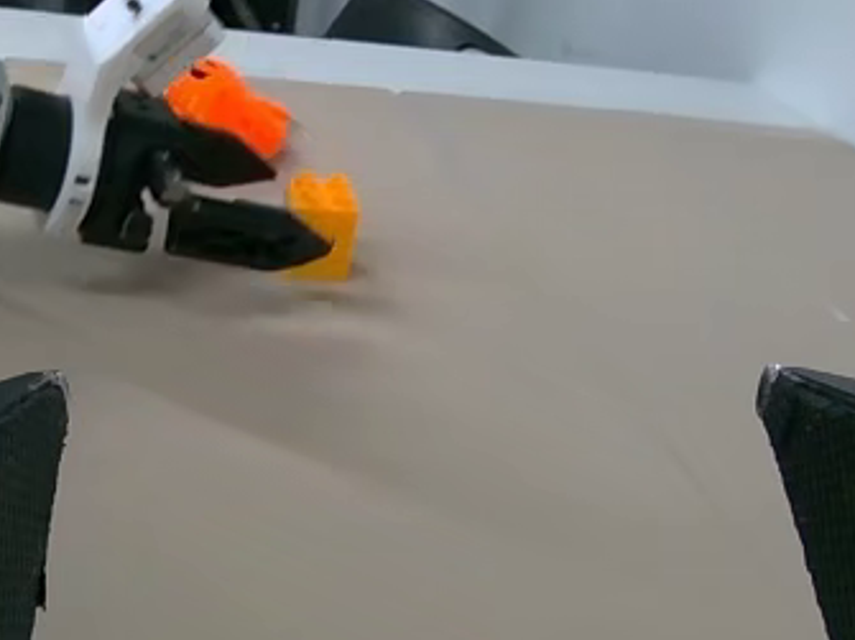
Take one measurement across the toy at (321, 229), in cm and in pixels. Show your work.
Physical size ≈ 4.8 cm
Edges: (319, 281), (325, 177)
Apparent size = √((325 − 319)² + (281 − 177)²) = 104 px
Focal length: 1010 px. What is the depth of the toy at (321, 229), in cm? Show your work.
Depth = focal length × physical size / apparent size = 1010 × 4.8 / 104 = 46.6 cm
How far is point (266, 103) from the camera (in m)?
0.590
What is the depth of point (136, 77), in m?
0.394
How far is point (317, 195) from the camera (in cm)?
45.3
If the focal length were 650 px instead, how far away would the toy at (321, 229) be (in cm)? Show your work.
Depth = focal length × physical size / apparent size = 650 × 4.8 / 104 = 30.0 cm
